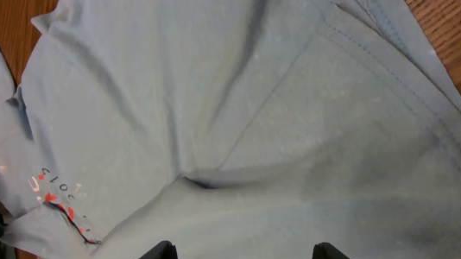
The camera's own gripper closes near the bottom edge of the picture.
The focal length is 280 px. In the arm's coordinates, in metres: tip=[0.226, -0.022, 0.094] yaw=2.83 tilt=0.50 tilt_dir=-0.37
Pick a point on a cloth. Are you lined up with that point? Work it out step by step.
Cloth: pixel (269, 99)
Where the gripper would land: (323, 152)
Gap right in the image ≈ -0.039 m
Gap up in the image ≈ 0.029 m
Image right, in the arm's axes = (cos(yaw), sin(yaw)) = (cos(2.83), sin(2.83)) = (-0.952, 0.307)
Image up, in the arm's axes = (-sin(yaw), cos(yaw)) = (-0.307, -0.952)
Move = gap right * image right + gap up * image up = -0.039 * (-0.952, 0.307) + 0.029 * (-0.307, -0.952) = (0.028, -0.040) m
Target = tip + move = (0.226, -0.022) + (0.028, -0.040) = (0.254, -0.062) m
Length of the move = sqrt(0.028^2 + (-0.040)^2) = 0.049 m
Lined up (within 0.02 m)? 0.049 >= 0.02, so no
